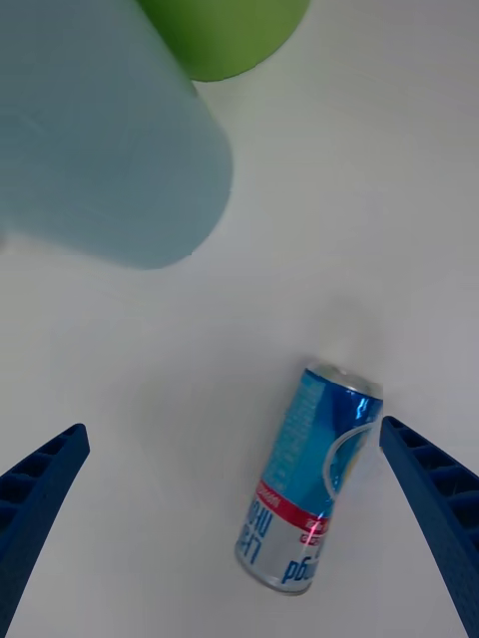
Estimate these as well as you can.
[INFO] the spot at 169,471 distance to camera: 30.9 centimetres.
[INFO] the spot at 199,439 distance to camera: 30.0 centimetres.
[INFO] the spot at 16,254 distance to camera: 37.8 centimetres.
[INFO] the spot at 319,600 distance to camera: 25.7 centimetres.
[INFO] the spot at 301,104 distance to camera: 28.0 centimetres.
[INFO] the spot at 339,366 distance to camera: 26.3 centimetres.
